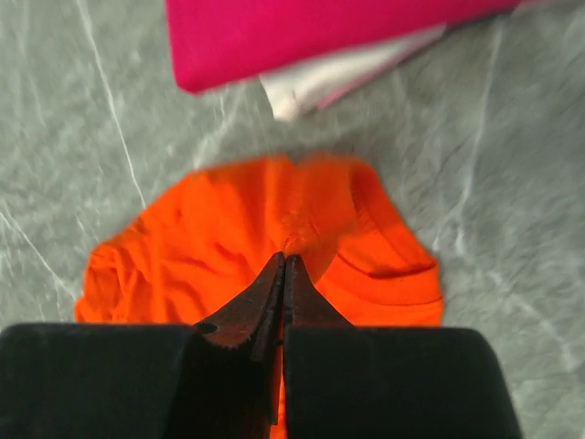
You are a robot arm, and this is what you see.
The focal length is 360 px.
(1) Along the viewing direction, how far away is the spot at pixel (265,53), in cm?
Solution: 17.1 cm.
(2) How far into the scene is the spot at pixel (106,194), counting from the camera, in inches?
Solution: 12.4 in.
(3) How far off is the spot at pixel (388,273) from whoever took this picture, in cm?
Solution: 25.4 cm.
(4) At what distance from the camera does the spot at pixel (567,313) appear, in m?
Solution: 0.234 m.
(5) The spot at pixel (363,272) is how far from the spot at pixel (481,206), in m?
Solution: 0.091 m.
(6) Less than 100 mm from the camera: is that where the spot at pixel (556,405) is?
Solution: Nope.
